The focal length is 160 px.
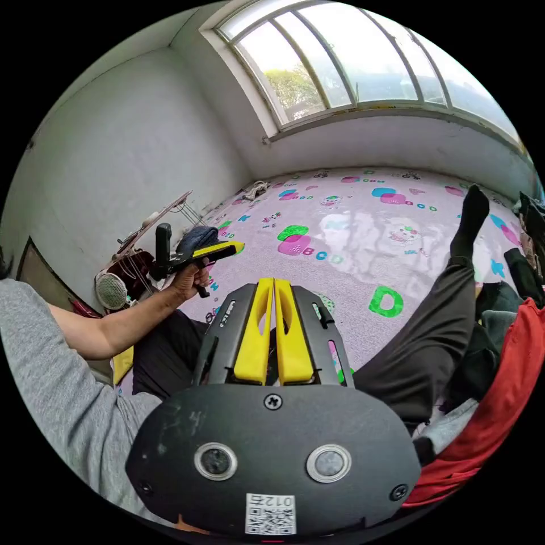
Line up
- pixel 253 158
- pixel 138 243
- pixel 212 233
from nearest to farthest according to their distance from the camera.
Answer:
1. pixel 212 233
2. pixel 138 243
3. pixel 253 158

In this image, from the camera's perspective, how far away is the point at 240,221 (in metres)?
1.447

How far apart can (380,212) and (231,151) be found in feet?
8.084

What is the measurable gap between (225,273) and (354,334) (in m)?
0.779

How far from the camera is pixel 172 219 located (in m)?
1.887

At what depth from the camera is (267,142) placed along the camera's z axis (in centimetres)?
173.2

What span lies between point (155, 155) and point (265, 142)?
1518 millimetres

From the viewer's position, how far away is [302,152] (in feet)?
5.270

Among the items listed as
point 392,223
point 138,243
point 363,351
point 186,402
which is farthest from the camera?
point 138,243

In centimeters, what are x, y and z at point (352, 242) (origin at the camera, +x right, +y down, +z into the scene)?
(39.0, -17.0, 70.5)

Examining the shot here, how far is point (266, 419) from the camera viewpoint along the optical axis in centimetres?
3.7

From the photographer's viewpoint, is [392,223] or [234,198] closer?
[392,223]

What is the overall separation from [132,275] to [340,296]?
1.873m

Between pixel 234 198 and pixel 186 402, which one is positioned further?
pixel 234 198

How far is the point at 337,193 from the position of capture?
3.627ft

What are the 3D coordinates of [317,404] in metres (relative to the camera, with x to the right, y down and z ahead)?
(0.015, 0.042, 0.041)

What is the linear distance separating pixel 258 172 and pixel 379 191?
2.041 metres

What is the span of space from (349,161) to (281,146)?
911 millimetres

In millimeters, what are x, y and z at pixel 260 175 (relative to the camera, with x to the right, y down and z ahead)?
(-201, -1688, 2341)

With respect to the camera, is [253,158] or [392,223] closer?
[392,223]

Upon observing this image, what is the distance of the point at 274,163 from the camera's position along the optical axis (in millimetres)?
1982

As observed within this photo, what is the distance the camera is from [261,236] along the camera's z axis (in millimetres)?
1084

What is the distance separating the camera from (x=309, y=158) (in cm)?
163.3
